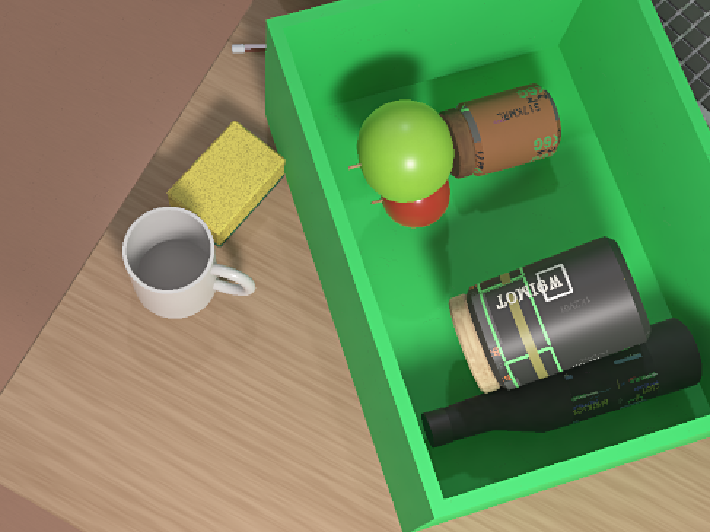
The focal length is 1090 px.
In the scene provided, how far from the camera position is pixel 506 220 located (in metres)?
1.00

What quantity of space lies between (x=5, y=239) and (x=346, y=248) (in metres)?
1.13

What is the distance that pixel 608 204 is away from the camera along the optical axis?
39.85 inches

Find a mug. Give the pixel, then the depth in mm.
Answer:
(177, 261), 961 mm

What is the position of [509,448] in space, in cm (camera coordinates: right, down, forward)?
(13.1, 15.5, 93.6)

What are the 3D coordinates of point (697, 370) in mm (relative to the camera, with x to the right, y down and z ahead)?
(283, 87, 917)

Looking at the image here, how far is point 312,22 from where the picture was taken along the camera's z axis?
86.0 cm

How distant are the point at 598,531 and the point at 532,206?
29.2 centimetres

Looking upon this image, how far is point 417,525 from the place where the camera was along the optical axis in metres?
0.82

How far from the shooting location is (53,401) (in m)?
0.92

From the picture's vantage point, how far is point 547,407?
0.89m

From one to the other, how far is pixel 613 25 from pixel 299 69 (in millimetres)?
268

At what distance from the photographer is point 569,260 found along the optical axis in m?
0.85

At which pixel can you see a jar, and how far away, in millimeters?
(503, 130), 954 millimeters

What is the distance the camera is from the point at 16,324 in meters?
1.74
